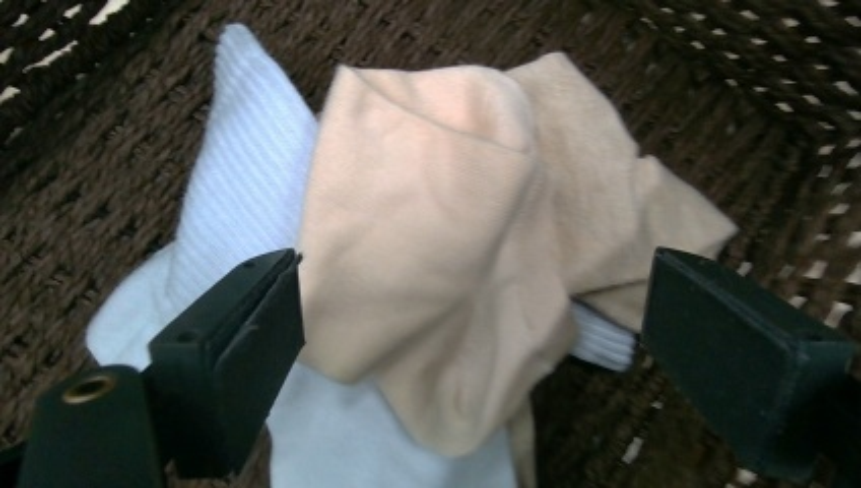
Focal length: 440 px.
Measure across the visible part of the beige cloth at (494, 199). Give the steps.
Physical size ≈ 12.3 cm
Endpoints: (348, 381), (588, 84)
Size in pixels = √((588 - 348)² + (381 - 84)²) = 382 px
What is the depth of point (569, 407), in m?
0.16
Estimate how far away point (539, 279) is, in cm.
14.8
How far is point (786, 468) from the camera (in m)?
0.06
